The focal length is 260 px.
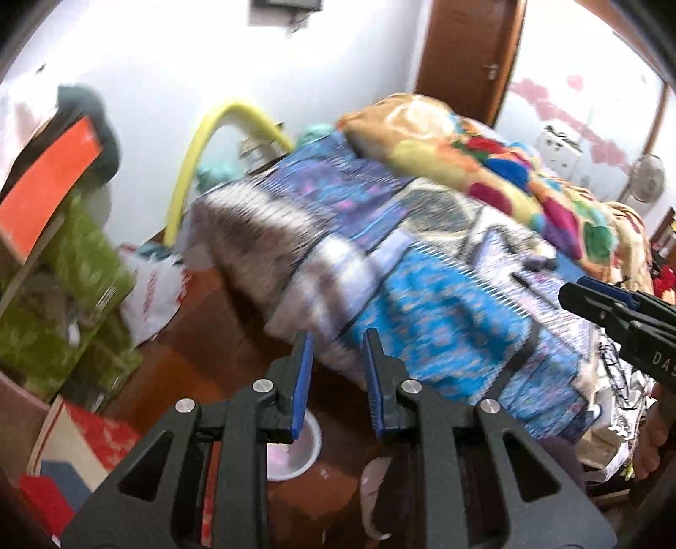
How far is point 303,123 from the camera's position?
1.414m

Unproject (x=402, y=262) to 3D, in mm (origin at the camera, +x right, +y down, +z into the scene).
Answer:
(101, -15, 399)

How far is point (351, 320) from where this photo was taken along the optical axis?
0.371 metres

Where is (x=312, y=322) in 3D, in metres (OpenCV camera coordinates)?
(-0.040, 0.076, 0.390)

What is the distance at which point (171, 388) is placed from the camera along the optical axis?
62.4 centimetres

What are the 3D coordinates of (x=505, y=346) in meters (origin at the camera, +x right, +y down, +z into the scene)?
(0.264, 0.118, 0.336)

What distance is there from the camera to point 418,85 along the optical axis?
2.252 m

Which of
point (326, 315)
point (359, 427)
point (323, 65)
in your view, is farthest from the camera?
point (323, 65)

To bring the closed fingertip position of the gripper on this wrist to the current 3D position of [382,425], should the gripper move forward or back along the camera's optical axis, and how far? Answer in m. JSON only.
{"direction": "back", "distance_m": 0.065}

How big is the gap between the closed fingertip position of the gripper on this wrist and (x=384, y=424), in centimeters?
6.7

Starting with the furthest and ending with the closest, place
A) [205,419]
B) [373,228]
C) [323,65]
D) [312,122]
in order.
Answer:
[312,122] > [323,65] > [373,228] > [205,419]

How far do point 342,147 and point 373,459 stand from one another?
878 mm

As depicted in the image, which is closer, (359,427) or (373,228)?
(373,228)

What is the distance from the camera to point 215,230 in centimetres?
44.5

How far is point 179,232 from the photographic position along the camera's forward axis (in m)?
0.467

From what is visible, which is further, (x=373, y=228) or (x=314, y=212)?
(x=373, y=228)

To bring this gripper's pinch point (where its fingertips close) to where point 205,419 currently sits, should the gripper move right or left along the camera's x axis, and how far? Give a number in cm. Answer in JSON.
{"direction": "left", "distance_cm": 4.1}

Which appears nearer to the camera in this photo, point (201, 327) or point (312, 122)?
point (201, 327)

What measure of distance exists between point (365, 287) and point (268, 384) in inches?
11.97

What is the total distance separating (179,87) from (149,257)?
0.642 metres

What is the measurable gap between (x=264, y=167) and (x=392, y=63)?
1.739 m

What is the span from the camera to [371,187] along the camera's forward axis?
1.593 ft

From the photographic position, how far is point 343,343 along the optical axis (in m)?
0.397

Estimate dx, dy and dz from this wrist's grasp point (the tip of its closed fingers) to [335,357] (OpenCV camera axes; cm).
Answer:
(-0.5, 10.6, 28.3)

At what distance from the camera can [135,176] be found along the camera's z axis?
693mm

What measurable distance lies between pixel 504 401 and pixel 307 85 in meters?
1.648

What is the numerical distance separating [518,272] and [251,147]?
124.1 centimetres
